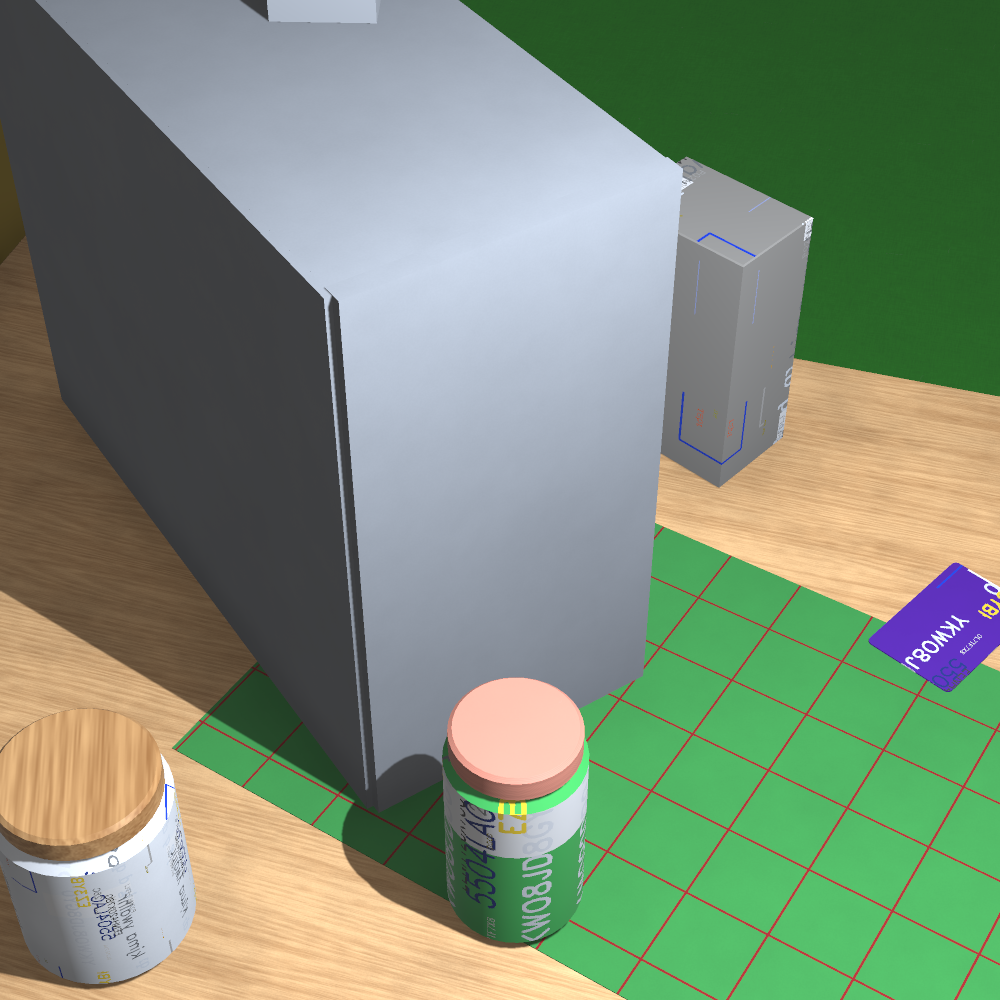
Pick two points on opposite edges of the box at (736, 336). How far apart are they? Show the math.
Physical size ~ 17.7 cm
Edge pixels: (729, 479), (744, 185)
Size in the image = sqrt((744 - 729)**2 + (479 - 185)**2) = 294 px
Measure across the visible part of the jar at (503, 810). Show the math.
Physical size ~ 6.4 cm
Edge pixels: (444, 810), (586, 810)
Size in the image = 586 - 444 = 142 px
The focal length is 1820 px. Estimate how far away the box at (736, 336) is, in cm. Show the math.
Distance = focal length * physical size / size in the image = 1820 * 17.7 / 294 = 109.6 cm
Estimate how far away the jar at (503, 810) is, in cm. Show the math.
Distance = focal length * physical size / size in the image = 1820 * 6.4 / 142 = 82.0 cm
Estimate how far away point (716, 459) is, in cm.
108.1
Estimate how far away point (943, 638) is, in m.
1.004
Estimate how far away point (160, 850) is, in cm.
80.9
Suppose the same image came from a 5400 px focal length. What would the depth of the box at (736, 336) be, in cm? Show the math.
Distance = focal length * physical size / size in the image = 5400 * 17.7 / 294 = 325.1 cm
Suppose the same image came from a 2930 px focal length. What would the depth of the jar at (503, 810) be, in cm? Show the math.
Distance = focal length * physical size / size in the image = 2930 * 6.4 / 142 = 132.1 cm
